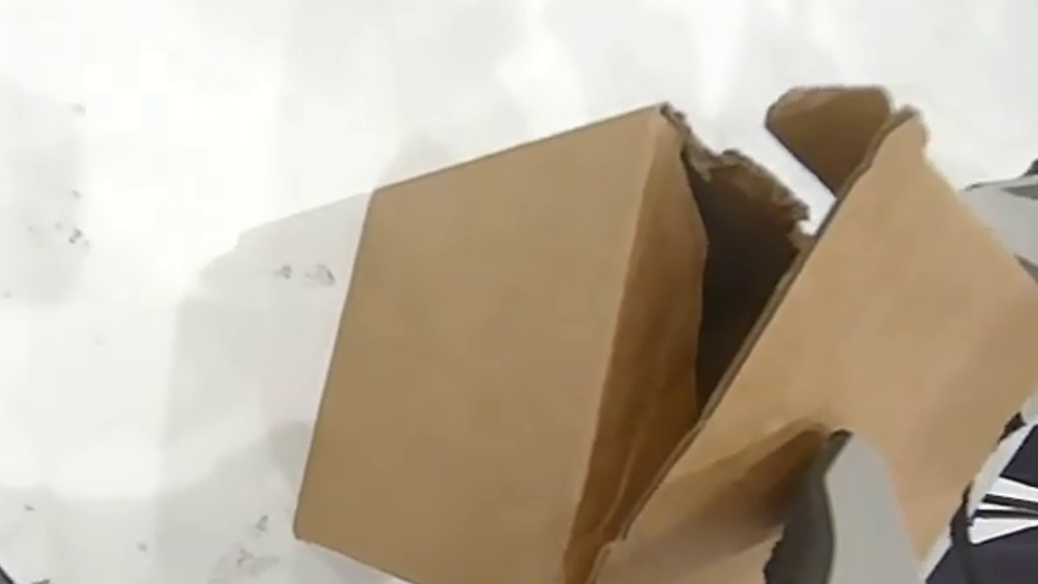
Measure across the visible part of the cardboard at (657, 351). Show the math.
Actual size ~ 12.6 cm
Edges: (350, 279), (999, 433)
Size in the image = sqrt((999 - 350)**2 + (433 - 279)**2) = 667 px
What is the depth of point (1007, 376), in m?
0.138
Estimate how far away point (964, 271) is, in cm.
12.3
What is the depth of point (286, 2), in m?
0.170
